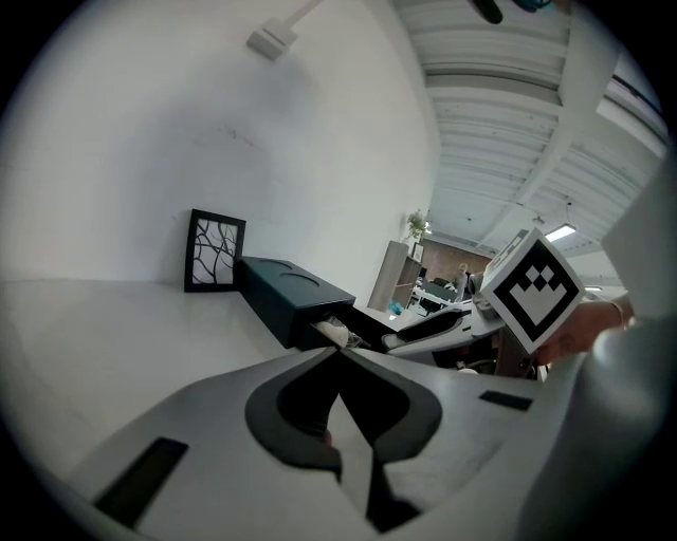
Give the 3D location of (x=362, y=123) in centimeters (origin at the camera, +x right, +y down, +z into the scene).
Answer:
(9.1, -54.4, 45.7)

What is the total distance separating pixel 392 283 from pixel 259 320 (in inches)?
34.21

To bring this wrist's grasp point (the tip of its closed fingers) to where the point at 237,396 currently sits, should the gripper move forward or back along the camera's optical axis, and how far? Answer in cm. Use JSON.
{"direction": "back", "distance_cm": 6.2}

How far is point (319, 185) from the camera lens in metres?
0.435

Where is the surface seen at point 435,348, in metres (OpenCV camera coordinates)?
(0.089, 0.070, 0.124)

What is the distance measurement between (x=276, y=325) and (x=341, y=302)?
11.2cm

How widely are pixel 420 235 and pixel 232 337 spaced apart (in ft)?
3.759

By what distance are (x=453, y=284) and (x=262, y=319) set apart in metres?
3.950

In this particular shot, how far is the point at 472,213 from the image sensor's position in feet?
9.046

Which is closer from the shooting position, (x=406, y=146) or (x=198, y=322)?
(x=198, y=322)

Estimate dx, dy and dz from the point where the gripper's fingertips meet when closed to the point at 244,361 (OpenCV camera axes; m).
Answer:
(-0.117, 0.054, 0.049)

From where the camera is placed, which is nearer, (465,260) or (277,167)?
(277,167)

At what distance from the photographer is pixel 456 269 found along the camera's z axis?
4128 millimetres

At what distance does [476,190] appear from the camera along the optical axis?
2.040 meters

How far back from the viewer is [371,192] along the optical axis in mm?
655

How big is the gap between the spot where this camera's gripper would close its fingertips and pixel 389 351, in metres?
0.075

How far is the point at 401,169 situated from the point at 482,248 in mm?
4661

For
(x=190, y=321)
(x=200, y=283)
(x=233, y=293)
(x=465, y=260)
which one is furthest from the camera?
(x=465, y=260)

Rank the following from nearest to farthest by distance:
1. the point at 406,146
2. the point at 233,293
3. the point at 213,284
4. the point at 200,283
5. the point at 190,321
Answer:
1. the point at 190,321
2. the point at 200,283
3. the point at 213,284
4. the point at 233,293
5. the point at 406,146

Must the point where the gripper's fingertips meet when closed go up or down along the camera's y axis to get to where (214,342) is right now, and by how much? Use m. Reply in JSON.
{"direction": "down", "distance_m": 0.038}

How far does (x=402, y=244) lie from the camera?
0.945 meters

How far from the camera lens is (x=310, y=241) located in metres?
0.484

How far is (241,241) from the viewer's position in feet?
1.007

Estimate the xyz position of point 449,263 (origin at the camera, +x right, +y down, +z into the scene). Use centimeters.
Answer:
(336.5, -23.4, 425.7)

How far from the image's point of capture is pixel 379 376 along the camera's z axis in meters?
0.068

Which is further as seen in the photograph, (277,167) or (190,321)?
(277,167)

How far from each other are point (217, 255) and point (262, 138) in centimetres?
26.6
